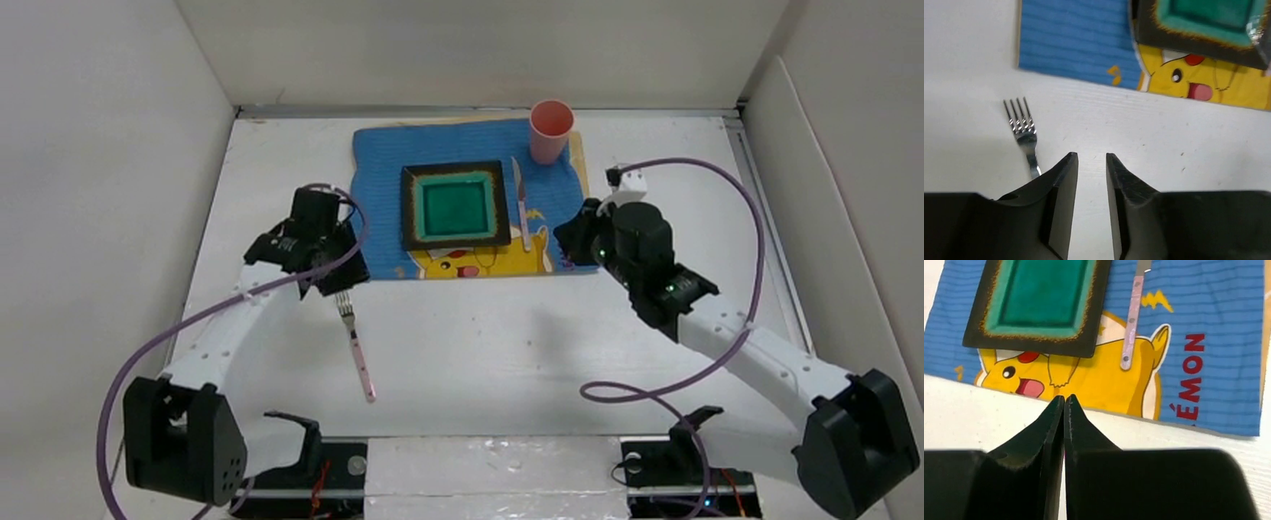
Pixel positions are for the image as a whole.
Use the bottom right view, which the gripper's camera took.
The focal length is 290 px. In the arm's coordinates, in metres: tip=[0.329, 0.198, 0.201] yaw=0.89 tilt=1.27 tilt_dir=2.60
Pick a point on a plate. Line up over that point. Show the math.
Plate: pixel (1045, 279)
Spot straight below the gripper: (1140, 438)
Offset right in the picture ≈ -0.105 m
Offset up in the picture ≈ 0.216 m
Picture right, in the arm's axes = (cos(yaw), sin(yaw)) = (cos(0.89), sin(0.89)) = (0.629, 0.777)
Picture up, in the arm's axes = (-sin(yaw), cos(yaw)) = (-0.777, 0.629)
Move = offset right × picture right + offset up × picture up = -0.105 × (0.629, 0.777) + 0.216 × (-0.777, 0.629) = (-0.234, 0.054) m
Goal = tip + move = (0.329, 0.198) + (-0.234, 0.054) = (0.095, 0.252) m
Distance to move = √((-0.234)² + 0.054²) = 0.240 m
Lined up before the move (within 0.02 m)? 0.240 ≥ 0.02, so no
